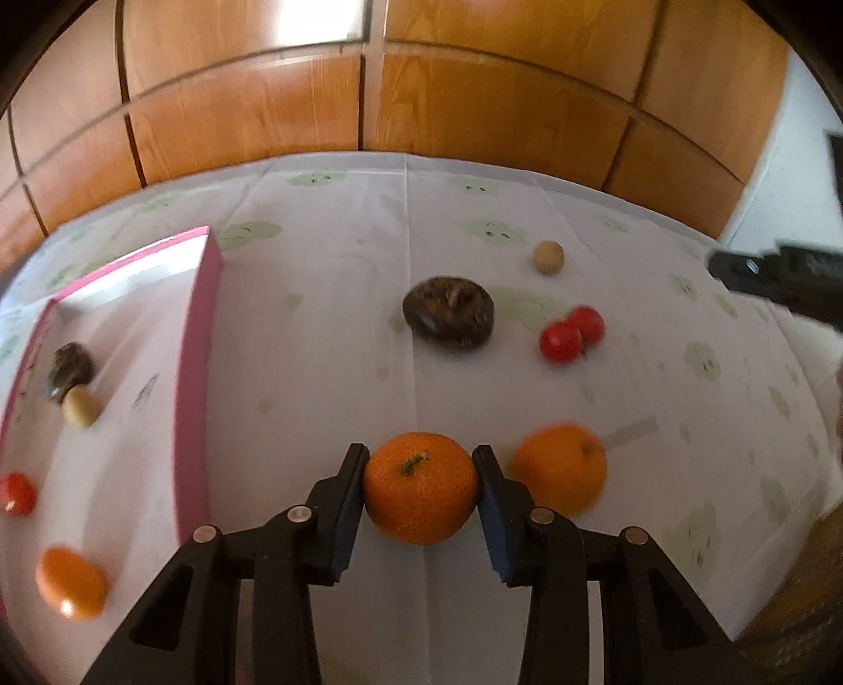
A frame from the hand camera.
Question: so where's the tan ball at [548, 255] relative to the camera? x, y, z please, in millimeters, axes x right, y down, z forward.
Answer: (98, -85, 222)

